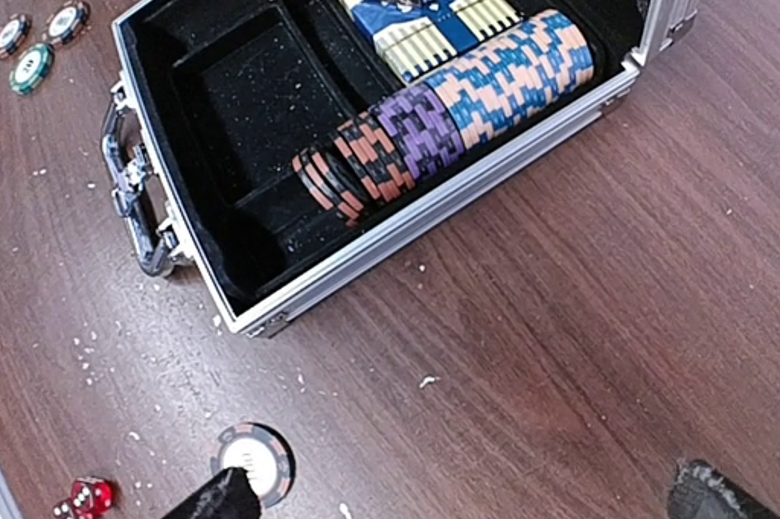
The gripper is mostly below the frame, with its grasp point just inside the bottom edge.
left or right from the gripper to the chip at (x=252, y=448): left
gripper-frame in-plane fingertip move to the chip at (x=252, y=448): left 9.2 cm and down 8.3 cm
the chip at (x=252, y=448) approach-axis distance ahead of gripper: 8.1 cm
